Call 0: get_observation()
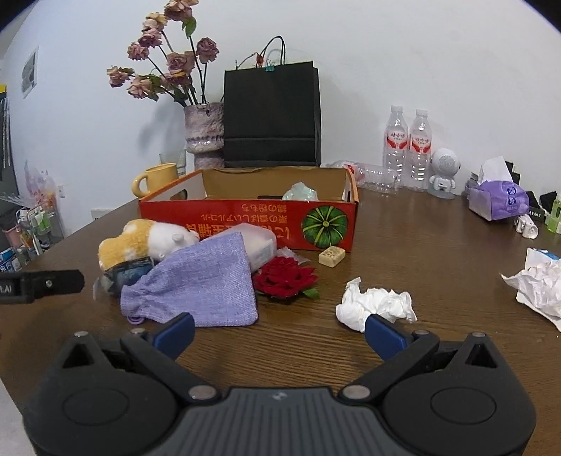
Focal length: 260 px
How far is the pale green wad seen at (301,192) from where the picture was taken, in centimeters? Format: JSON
{"result_cm": 41.1}
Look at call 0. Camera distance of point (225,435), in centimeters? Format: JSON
{"result_cm": 3.8}
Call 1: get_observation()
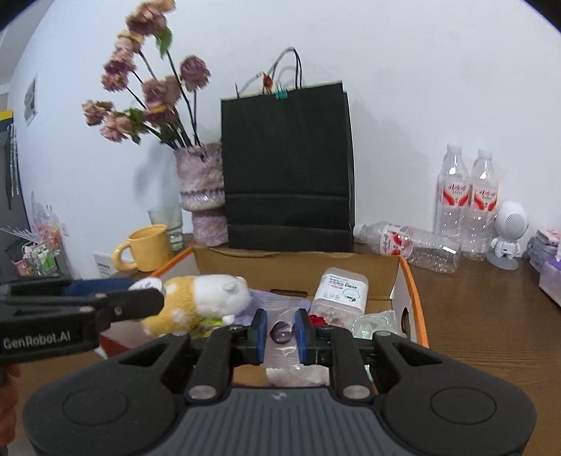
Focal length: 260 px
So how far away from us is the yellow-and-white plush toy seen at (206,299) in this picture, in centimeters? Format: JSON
{"result_cm": 28.7}
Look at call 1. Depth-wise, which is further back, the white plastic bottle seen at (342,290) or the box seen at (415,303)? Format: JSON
{"result": "white plastic bottle"}
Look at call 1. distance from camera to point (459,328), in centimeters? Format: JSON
{"result_cm": 26.8}
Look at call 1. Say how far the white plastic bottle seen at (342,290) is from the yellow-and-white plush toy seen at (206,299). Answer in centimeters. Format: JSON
{"result_cm": 16.2}
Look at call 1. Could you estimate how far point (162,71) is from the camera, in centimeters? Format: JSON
{"result_cm": 62.5}
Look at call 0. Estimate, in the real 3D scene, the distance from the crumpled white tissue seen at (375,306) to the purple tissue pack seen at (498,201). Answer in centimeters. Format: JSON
{"result_cm": 45.9}
